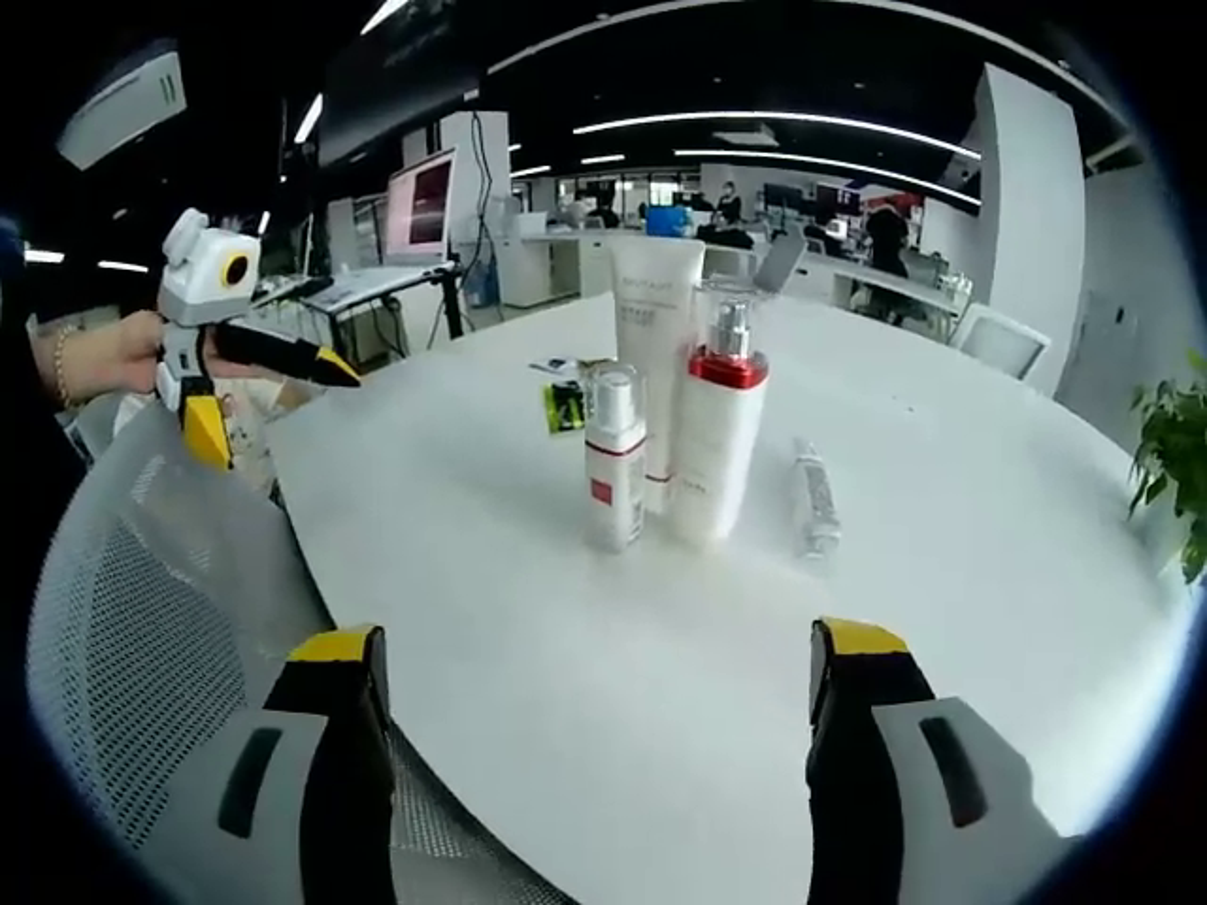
Input: How broad is the small pump bottle at (613, 387)? In centimeters, please. Return JSON.
Output: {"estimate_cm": 3.2}
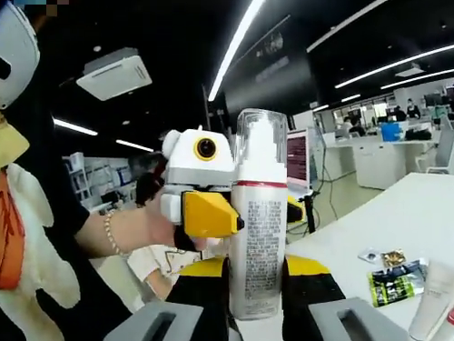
Input: How broad is the tube at (260, 187)? In centimeters, please. Return JSON.
Output: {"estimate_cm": 2.3}
